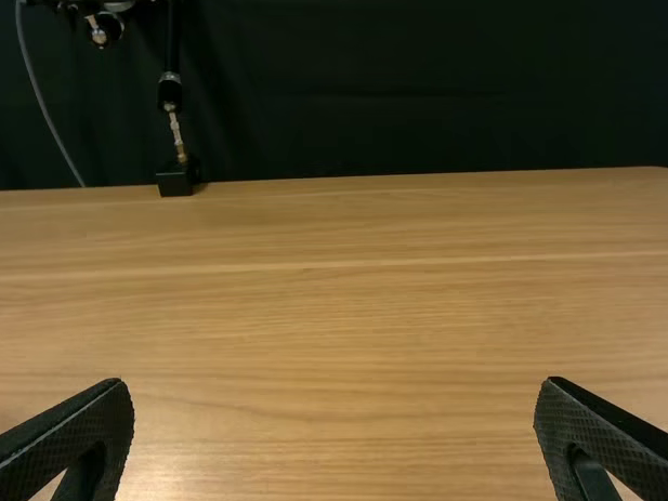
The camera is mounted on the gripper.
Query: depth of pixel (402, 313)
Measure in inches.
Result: 13.9 in
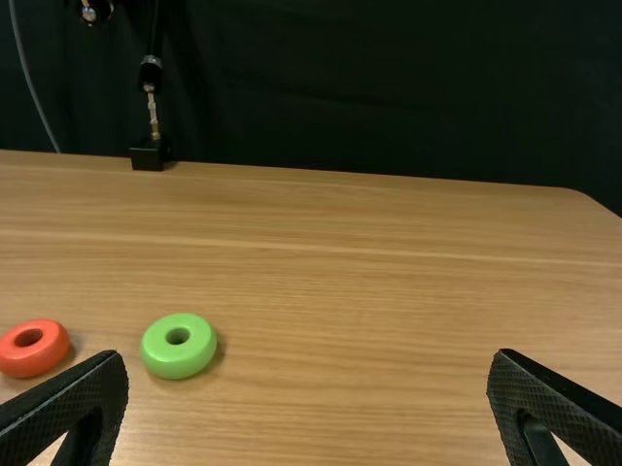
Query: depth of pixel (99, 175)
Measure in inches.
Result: 21.4 in
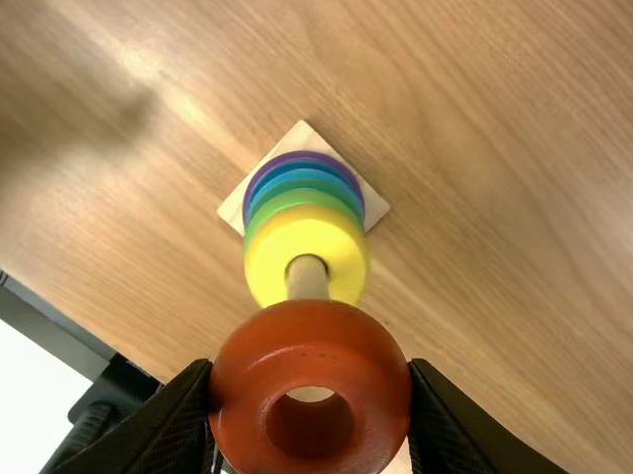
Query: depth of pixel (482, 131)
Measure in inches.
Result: 10.9 in
